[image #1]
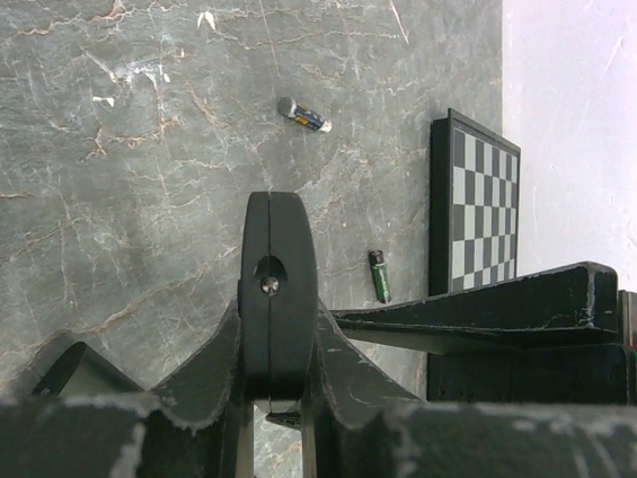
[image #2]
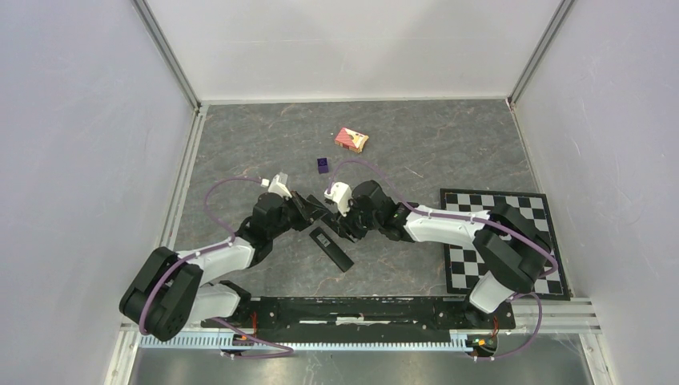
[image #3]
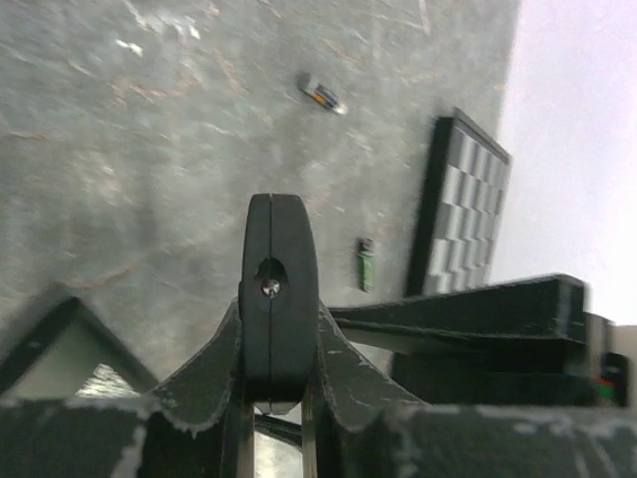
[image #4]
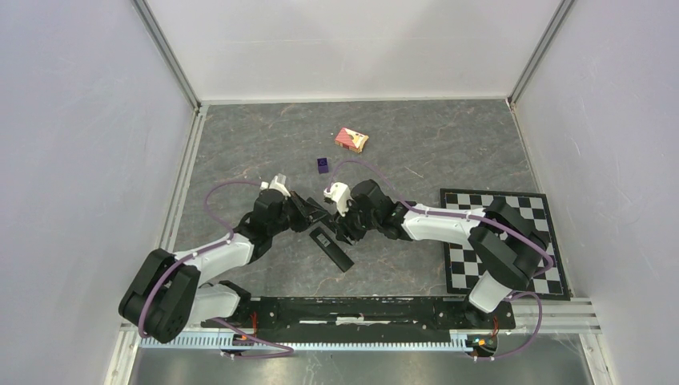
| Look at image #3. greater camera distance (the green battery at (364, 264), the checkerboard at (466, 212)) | The checkerboard |
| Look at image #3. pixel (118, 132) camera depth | 173 mm |
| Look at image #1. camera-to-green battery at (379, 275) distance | 373 mm |
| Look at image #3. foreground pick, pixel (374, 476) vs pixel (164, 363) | Pixel (374, 476) |
